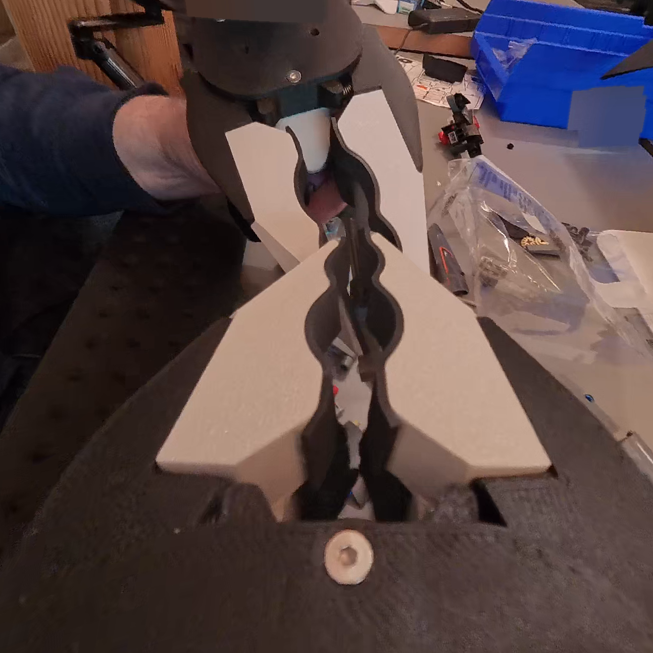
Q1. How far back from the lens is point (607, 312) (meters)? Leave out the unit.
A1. 0.296

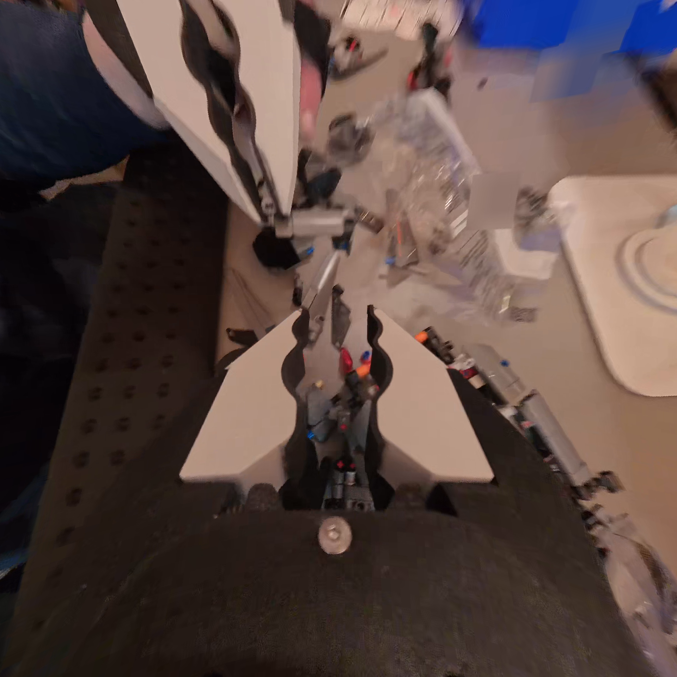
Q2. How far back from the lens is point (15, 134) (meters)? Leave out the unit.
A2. 0.238

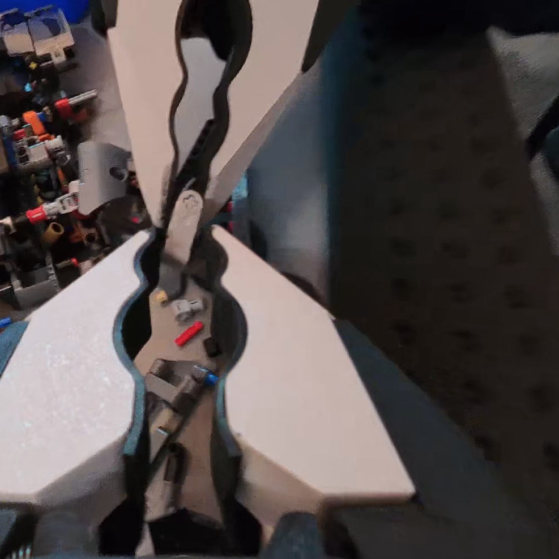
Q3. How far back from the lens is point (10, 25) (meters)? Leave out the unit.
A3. 0.259

